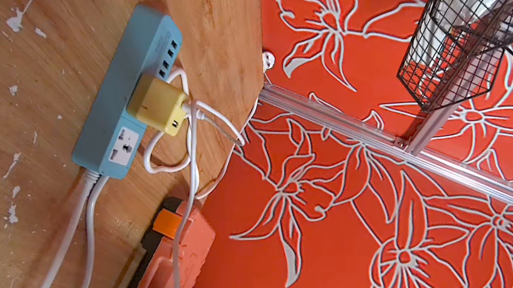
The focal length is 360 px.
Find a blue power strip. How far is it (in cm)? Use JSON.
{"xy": [148, 48], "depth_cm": 34.1}
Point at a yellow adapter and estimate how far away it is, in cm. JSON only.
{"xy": [159, 99], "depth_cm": 33.3}
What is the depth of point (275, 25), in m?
0.737
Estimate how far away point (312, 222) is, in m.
0.854
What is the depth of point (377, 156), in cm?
90.5
